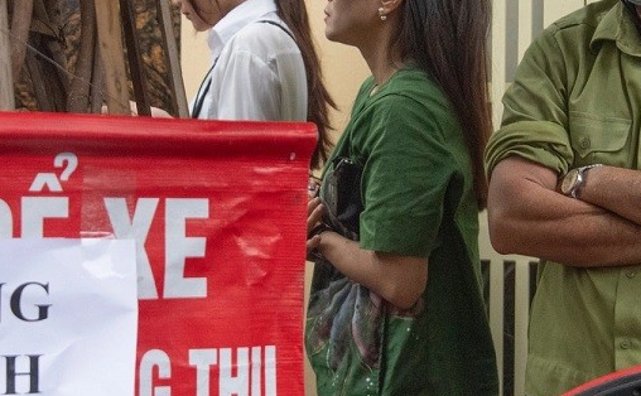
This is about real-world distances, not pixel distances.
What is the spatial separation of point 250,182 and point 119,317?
21 cm

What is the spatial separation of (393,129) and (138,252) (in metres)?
1.31

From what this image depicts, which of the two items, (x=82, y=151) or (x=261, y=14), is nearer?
(x=82, y=151)

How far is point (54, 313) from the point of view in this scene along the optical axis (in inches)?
52.3

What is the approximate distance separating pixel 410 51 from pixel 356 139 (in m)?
0.25

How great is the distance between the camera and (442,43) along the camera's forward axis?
2.82 metres

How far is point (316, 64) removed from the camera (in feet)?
11.2

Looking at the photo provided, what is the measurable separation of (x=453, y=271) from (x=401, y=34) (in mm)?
546

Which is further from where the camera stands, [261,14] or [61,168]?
[261,14]

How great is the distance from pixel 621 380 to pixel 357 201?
1.39 m

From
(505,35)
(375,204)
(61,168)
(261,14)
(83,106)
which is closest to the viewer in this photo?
(61,168)

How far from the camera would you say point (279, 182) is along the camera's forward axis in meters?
1.44

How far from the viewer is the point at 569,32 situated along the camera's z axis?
2.31 metres

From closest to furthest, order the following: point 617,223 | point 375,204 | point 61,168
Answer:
1. point 61,168
2. point 617,223
3. point 375,204

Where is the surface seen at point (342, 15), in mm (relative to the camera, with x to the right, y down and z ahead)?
(50, -416, 2912)

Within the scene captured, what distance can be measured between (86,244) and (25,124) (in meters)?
0.14

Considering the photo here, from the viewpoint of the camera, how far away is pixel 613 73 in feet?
7.28

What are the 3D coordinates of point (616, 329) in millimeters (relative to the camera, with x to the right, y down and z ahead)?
(478, 212, 2088)

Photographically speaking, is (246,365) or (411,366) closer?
(246,365)

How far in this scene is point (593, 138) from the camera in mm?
2197

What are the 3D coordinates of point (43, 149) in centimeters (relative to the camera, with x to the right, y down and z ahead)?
(-28, -5, 132)

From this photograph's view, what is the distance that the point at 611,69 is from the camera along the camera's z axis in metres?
2.23

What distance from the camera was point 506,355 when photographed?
3.80m
